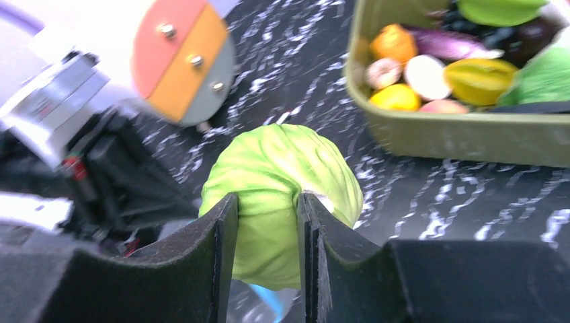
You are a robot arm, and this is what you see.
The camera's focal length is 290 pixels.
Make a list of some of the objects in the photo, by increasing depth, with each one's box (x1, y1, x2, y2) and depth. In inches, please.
1. green toy lettuce: [199, 124, 363, 291], 5.9 in
2. olive green bin: [344, 0, 570, 167], 12.2 in
3. green toy lettuce: [496, 28, 570, 106], 13.2 in
4. yellow toy fruit: [444, 59, 518, 106], 16.0 in
5. yellow toy fruit: [370, 84, 421, 111], 16.4 in
6. round white toy food: [404, 55, 451, 101], 17.1 in
7. orange toy fruit: [370, 24, 417, 64], 17.2 in
8. toy eggplant: [403, 25, 504, 61], 17.8 in

